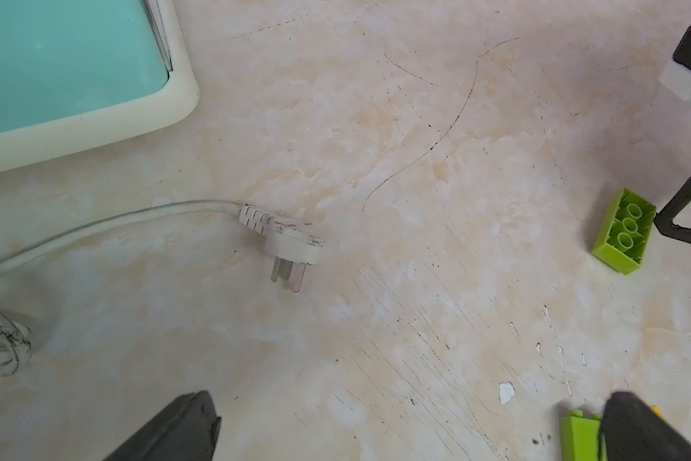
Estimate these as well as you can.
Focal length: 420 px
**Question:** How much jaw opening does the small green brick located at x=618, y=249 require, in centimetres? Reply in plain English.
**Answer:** About 4.1 centimetres across.

